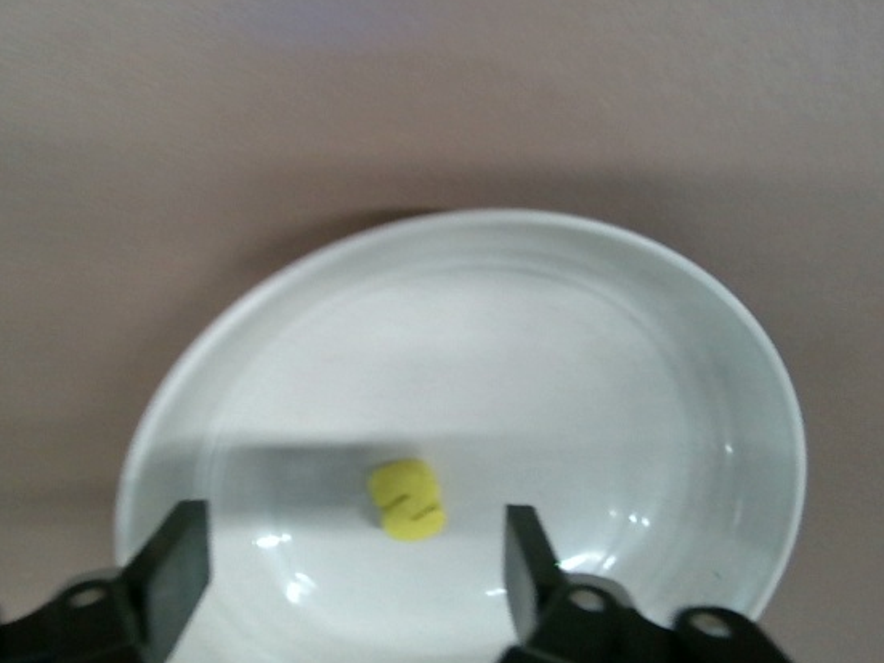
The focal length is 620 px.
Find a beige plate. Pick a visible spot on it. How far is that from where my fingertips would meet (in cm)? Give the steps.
Where the fingertips would meet: pixel (361, 528), depth: about 16.4 cm
Beige plate: pixel (687, 333), depth: about 17.5 cm
Ahead = object depth - fingertip depth = 17.5 - 16.4 = 1.1 cm
Right of the fingertips: about 9.2 cm
Down from the fingertips: about -5.1 cm
Straight-line distance = sqrt(ahead^2 + right^2 + down^2) = sqrt(1.1^2 + 9.2^2 + (-5.1)^2) = 10.6 cm
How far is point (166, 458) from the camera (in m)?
0.165
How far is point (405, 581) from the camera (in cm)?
20.2
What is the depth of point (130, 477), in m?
0.160
